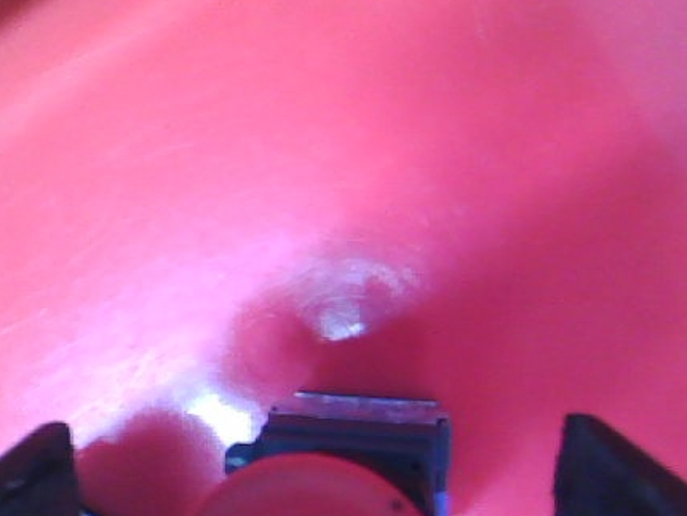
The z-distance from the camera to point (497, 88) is 168 mm.
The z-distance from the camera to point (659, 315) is 166 mm.
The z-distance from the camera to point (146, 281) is 178 mm.
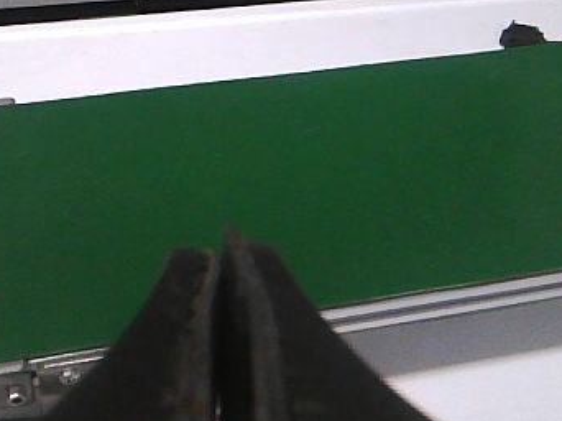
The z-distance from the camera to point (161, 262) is 357 mm.
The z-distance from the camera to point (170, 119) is 414 mm.
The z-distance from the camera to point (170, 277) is 102 mm.
